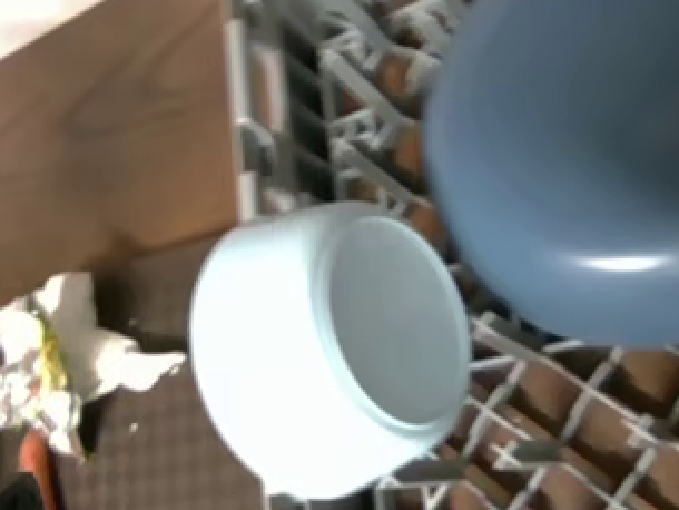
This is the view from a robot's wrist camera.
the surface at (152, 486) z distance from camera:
47.9 cm
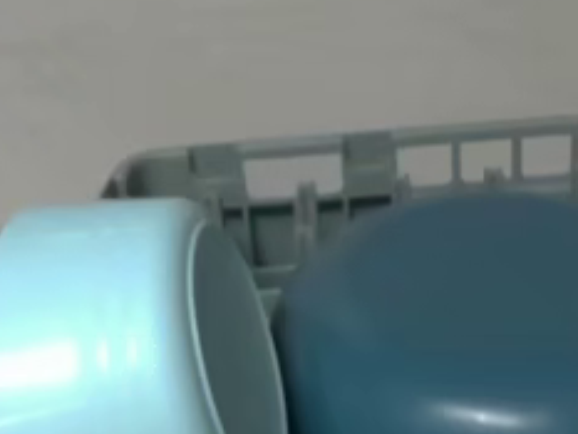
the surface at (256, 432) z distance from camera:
23.8 cm
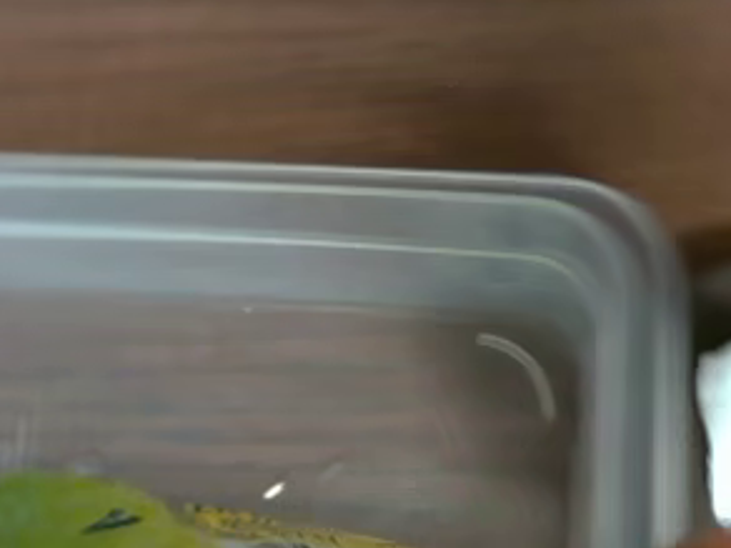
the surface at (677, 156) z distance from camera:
23.8 cm
